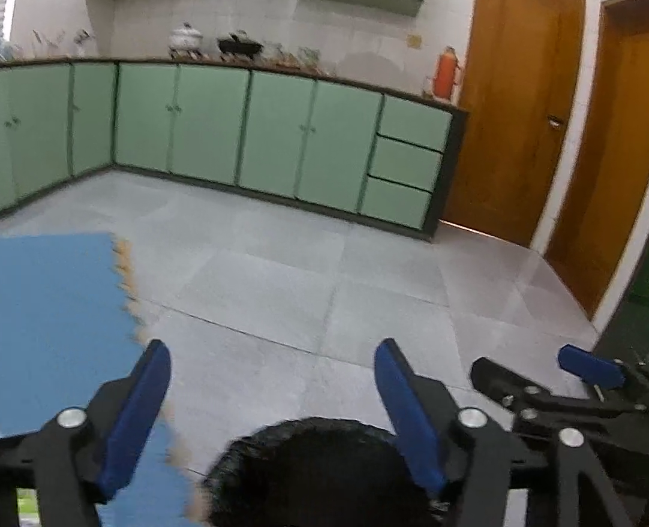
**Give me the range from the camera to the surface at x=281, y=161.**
202 cm.

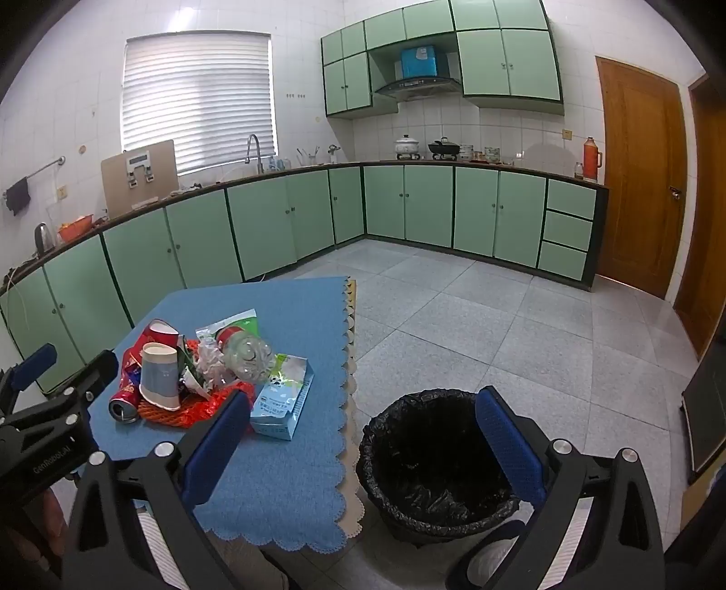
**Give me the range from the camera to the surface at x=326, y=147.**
266 cm.

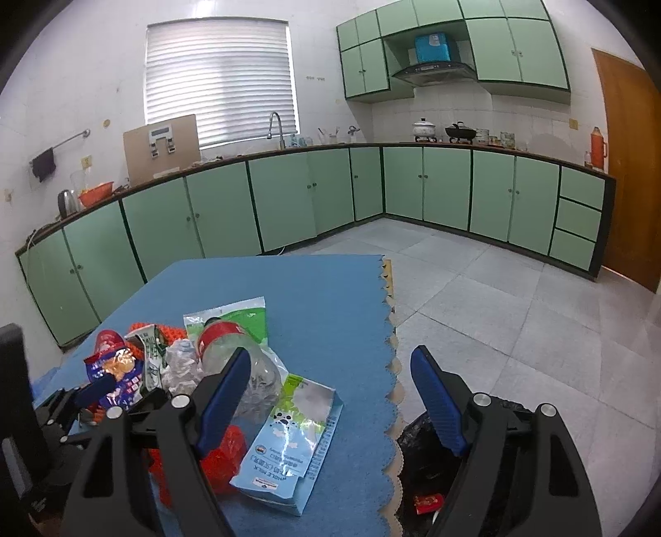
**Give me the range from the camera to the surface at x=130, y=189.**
108 cm.

